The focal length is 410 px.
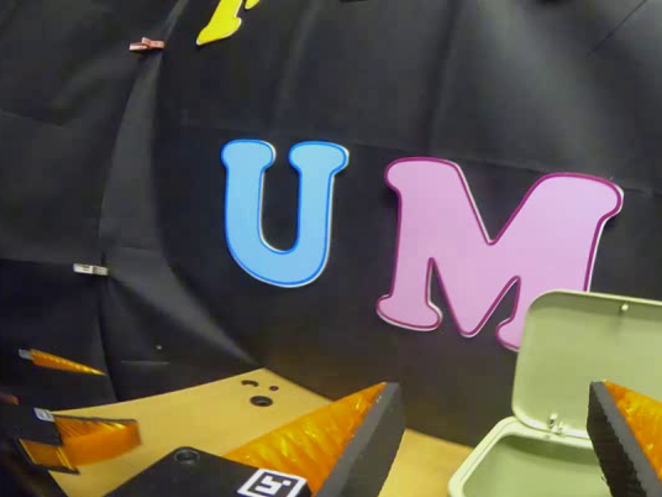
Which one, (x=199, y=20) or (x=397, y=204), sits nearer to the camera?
(x=397, y=204)

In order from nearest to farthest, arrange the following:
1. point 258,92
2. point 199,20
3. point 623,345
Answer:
point 623,345, point 258,92, point 199,20

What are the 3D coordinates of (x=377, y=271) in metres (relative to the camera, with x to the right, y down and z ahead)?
(0.028, 0.016, 0.244)

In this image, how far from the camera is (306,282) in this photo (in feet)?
0.928

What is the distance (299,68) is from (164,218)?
22.2 centimetres

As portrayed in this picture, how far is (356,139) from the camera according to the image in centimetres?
23.9

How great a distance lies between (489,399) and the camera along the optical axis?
0.218 metres

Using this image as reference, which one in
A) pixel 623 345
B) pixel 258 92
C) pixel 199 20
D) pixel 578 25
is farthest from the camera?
pixel 199 20

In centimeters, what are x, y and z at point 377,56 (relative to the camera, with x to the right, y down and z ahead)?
(2.0, -13.8, 22.7)

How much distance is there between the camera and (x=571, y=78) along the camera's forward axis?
0.156 meters

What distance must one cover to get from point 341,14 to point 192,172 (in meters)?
0.202

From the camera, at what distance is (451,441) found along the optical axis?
0.254m

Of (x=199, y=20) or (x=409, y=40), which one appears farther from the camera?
(x=199, y=20)

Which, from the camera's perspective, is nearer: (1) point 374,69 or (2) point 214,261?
(1) point 374,69

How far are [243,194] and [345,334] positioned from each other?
140mm

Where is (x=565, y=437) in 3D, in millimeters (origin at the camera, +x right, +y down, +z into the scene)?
(79, 86, 117)

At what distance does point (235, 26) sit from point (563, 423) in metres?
0.413

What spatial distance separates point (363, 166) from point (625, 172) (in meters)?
0.151

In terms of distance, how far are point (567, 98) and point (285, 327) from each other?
10.53 inches

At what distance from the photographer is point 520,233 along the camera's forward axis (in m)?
0.183

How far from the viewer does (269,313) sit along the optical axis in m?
0.319

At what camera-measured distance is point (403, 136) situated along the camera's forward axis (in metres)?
0.219

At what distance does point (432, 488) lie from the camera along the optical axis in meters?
0.211
